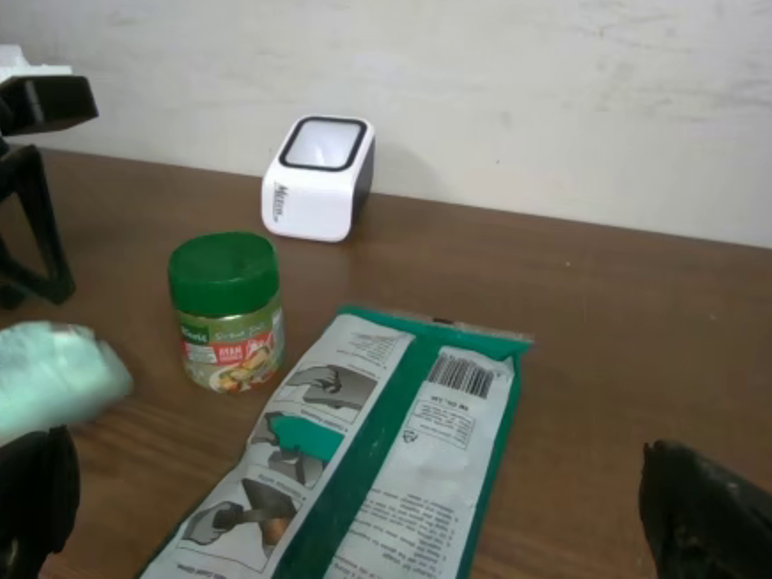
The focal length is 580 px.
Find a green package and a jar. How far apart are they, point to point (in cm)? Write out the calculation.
Green package: pixel (347, 500), depth ~ 27.6 cm
Jar: pixel (222, 266), depth ~ 33.8 cm
Difference in the image plane ~ 13.4 cm
Depth difference = 33.8 - 27.6 = 6.2 cm
Straight-line distance = sqrt(difference in the image plane**2 + depth difference**2) = sqrt(13.4**2 + 6.2**2) = 14.8 cm
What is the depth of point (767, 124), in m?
0.496
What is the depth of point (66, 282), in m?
0.306
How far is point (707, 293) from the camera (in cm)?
47.0
